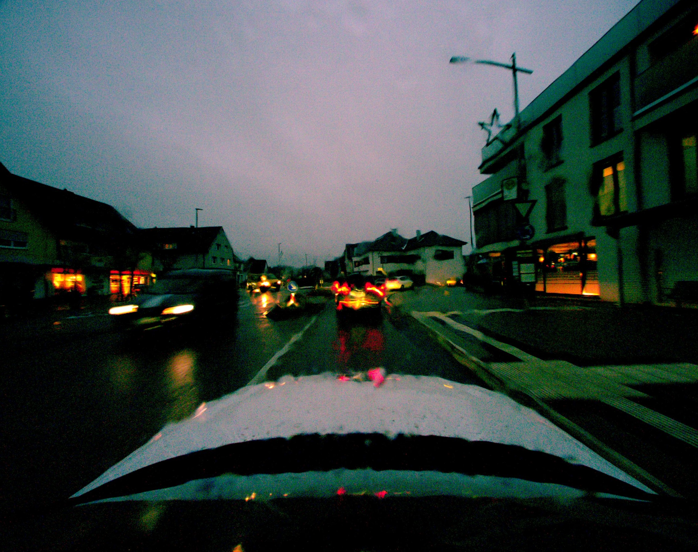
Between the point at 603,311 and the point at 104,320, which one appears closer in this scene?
the point at 603,311

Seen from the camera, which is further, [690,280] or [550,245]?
[550,245]

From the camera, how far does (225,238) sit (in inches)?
2197

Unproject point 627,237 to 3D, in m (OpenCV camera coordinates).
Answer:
(10.34, -1.38, 9.87)

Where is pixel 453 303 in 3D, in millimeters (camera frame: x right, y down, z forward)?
(4701, 1364, 12289)

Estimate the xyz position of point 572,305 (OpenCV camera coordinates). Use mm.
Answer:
(7892, 1112, 9442)

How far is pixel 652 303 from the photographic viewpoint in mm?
9118

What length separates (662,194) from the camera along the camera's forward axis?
8.76 meters

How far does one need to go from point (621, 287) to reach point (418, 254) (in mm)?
41625

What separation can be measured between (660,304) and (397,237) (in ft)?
178

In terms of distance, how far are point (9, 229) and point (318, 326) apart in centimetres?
2986

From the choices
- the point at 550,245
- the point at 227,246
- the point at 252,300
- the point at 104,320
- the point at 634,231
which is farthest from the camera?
the point at 227,246

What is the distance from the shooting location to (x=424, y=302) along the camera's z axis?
1388cm

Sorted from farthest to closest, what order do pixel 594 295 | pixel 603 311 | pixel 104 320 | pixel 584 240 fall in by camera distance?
1. pixel 584 240
2. pixel 594 295
3. pixel 104 320
4. pixel 603 311

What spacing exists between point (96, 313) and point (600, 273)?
21.3 m

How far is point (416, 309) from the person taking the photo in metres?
10.3

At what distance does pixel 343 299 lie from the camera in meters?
9.64

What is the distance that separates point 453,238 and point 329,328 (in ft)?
156

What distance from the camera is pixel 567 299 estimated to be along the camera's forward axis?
12235mm

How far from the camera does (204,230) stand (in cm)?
2596

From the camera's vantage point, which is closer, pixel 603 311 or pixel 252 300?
pixel 603 311

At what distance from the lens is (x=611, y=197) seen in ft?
34.5

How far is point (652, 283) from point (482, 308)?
575 centimetres
